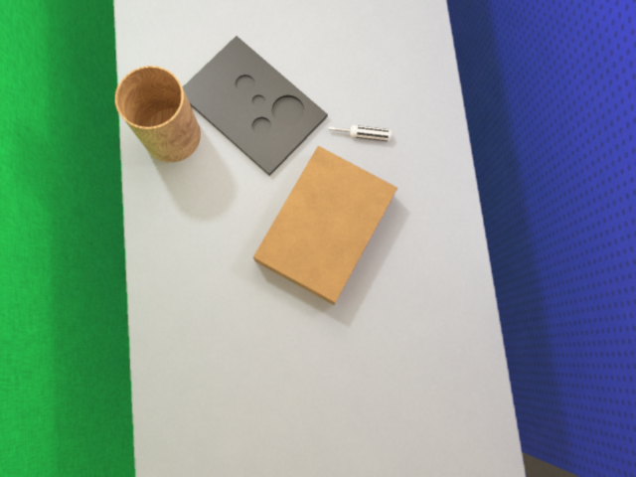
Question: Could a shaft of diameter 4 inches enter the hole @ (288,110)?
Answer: no

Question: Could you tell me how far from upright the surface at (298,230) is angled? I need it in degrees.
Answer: 90

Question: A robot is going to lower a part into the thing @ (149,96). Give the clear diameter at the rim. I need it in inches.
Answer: 4

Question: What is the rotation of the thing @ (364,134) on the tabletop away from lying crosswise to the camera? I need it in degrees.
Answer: 7

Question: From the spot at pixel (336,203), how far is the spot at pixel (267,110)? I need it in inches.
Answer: 8

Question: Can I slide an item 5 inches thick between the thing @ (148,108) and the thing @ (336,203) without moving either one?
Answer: yes

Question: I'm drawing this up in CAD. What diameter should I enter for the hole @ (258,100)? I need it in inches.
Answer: 1

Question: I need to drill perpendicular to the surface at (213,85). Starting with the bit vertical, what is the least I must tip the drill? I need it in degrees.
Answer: 0

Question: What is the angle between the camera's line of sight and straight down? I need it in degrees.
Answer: 12

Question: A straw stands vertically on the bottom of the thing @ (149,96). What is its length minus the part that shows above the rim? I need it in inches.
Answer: 6

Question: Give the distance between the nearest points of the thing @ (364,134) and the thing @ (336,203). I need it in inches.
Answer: 2

